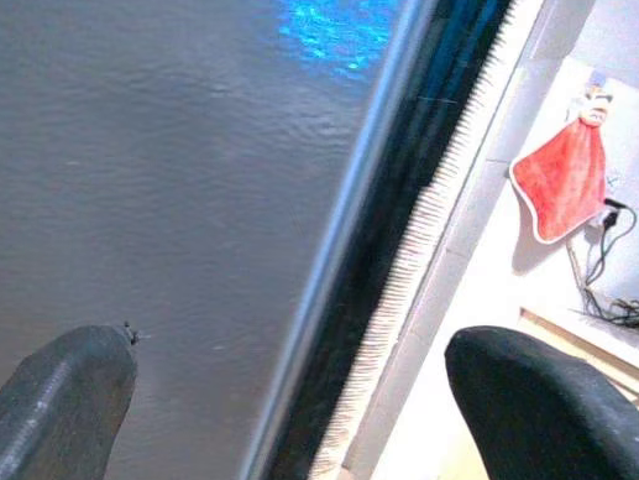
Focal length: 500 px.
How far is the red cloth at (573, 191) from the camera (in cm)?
113.4
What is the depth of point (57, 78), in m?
0.119
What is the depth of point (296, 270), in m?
0.150
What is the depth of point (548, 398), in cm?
7.0
